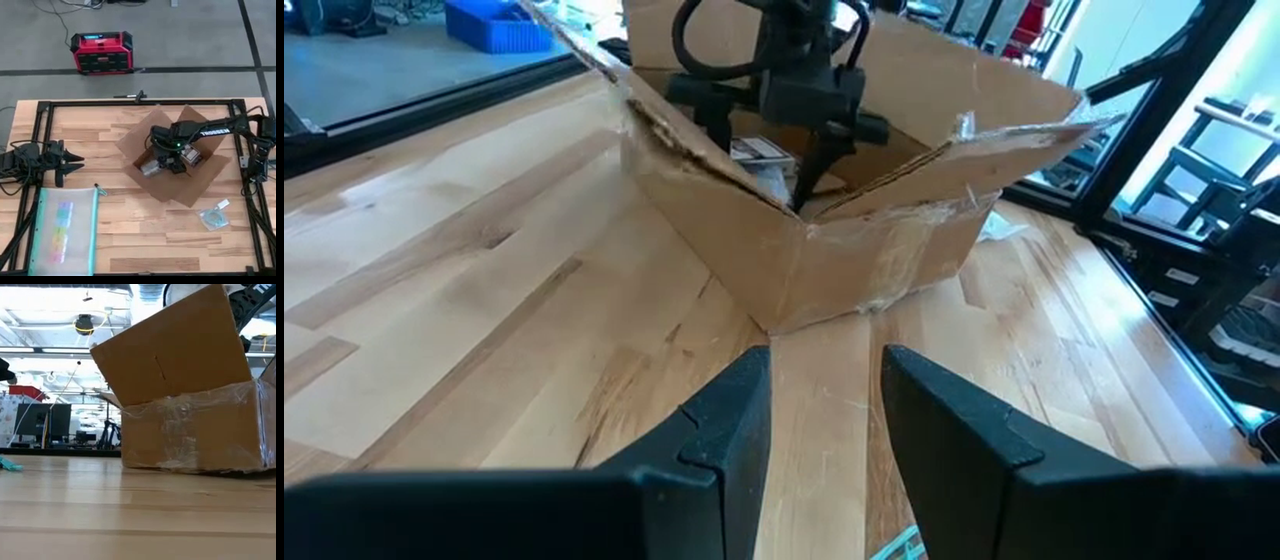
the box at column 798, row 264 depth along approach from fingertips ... 18 centimeters.
